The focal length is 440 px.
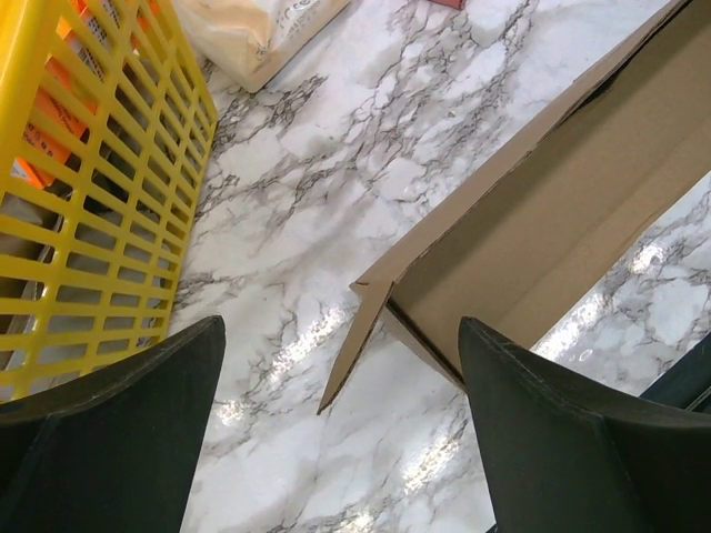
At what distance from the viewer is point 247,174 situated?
1.259ft

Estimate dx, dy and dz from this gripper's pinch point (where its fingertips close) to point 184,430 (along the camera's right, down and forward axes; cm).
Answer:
(-4.0, 2.3, -3.4)

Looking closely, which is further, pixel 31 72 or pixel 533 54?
pixel 533 54

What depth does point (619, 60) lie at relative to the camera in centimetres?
18.2

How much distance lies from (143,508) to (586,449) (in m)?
0.090

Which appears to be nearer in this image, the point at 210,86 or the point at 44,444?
the point at 44,444

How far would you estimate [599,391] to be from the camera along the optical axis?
0.083m

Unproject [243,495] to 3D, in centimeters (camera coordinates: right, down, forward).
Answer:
(-9.0, 17.6, 34.0)

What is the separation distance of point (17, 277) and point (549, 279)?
22.2cm

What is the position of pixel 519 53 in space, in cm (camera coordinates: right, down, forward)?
(14.6, -19.7, 39.0)

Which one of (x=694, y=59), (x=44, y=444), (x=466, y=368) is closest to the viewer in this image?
(x=44, y=444)

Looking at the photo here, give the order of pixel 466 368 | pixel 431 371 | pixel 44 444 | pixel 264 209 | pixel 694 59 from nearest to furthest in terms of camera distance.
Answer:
pixel 44 444 < pixel 466 368 < pixel 694 59 < pixel 431 371 < pixel 264 209

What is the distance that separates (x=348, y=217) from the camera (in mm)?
373

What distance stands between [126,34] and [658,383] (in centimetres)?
43.1

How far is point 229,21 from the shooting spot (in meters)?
0.344

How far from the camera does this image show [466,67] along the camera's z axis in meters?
0.391

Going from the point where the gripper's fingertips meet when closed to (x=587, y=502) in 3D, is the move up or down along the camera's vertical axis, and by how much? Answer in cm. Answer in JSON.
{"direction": "down", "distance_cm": 1.8}

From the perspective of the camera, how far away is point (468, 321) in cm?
13.9

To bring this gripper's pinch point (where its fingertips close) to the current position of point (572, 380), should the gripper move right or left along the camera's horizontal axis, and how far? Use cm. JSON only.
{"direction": "right", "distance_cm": 5.1}

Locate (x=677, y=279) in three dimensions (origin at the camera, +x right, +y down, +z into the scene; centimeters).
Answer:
(26.0, 0.6, 35.1)

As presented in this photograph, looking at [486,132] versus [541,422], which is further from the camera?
[486,132]

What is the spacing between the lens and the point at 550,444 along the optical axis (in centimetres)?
7.9

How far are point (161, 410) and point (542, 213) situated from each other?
0.158m

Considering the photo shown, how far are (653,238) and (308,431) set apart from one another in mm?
325

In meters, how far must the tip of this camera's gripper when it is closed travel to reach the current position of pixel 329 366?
0.213

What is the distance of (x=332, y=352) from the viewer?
355 millimetres

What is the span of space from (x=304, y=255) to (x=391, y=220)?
79mm
